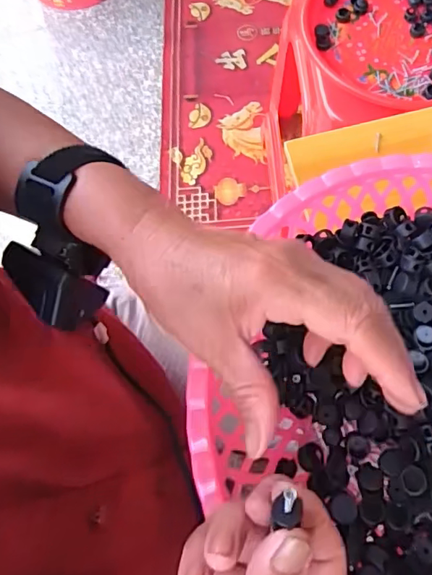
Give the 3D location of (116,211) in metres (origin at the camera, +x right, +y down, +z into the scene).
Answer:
(-0.049, -0.042, 0.258)

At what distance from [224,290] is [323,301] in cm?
4.4

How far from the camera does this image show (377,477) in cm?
36.6

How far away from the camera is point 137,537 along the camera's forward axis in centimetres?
38.4

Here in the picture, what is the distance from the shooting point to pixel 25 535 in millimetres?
299

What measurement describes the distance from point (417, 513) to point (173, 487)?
0.183 metres

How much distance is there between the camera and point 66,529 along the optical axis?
32.6cm

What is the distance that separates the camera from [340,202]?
36.1 centimetres

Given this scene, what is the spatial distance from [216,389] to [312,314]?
0.459ft

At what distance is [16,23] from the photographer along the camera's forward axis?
1224 mm

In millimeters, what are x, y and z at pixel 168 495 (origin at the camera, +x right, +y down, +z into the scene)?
(-31, 149, 432)

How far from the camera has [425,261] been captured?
35.1cm

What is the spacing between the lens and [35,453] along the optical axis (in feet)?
1.015

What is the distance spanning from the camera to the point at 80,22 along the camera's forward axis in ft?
3.850

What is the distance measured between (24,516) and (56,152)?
18.8 cm

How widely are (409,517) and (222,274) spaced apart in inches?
9.46

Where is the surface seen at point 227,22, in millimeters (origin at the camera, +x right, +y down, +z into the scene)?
(28, -657, 1119)

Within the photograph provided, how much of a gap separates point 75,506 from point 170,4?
1.169 m
